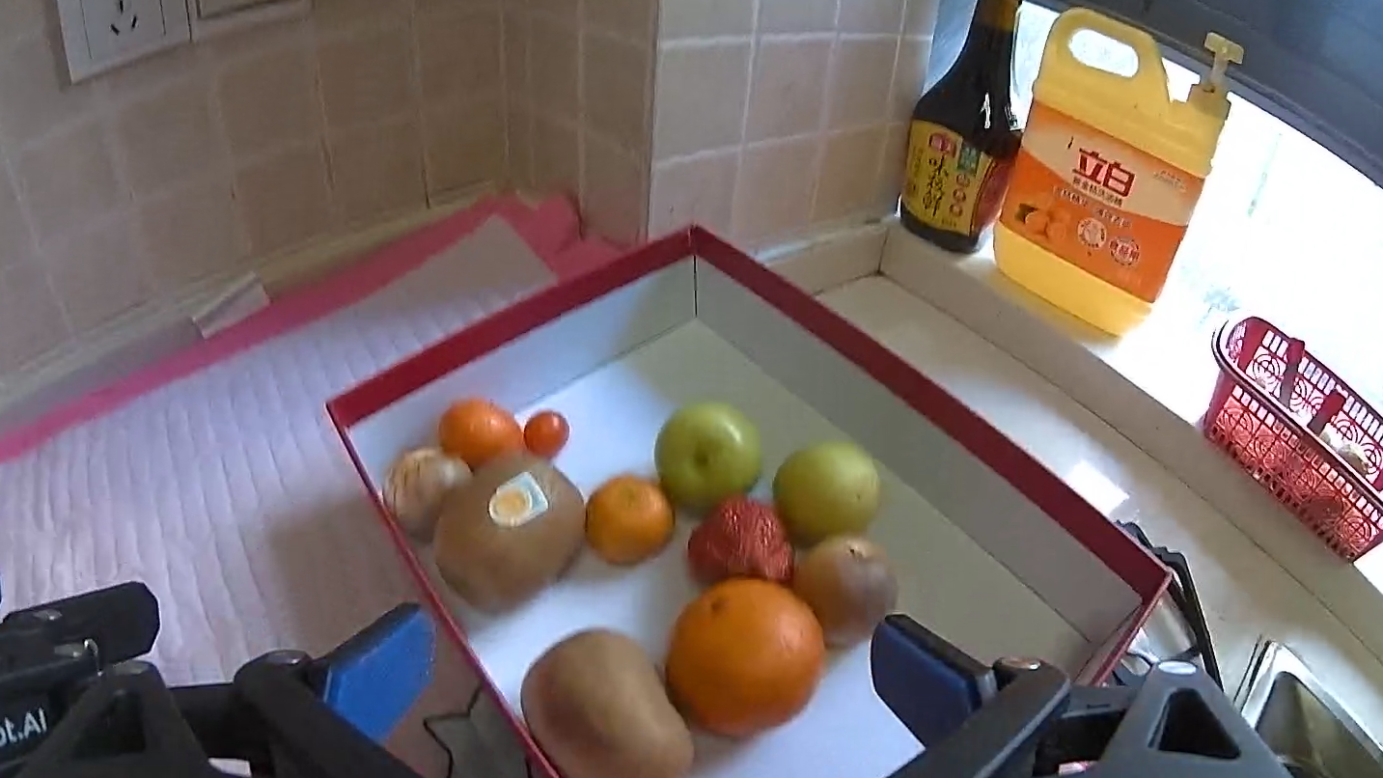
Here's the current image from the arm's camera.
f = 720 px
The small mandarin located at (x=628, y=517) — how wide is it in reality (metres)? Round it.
Probably around 0.04m.

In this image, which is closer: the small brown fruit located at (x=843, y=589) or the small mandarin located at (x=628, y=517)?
Going with the small brown fruit.

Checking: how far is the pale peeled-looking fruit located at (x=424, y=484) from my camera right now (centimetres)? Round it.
It's roughly 31cm from the lens.

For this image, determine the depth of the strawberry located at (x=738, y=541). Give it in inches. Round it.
Roughly 11in from the viewpoint.

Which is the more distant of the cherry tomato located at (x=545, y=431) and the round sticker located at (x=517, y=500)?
I think the cherry tomato.

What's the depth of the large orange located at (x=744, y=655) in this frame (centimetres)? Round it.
It's roughly 24cm from the lens.

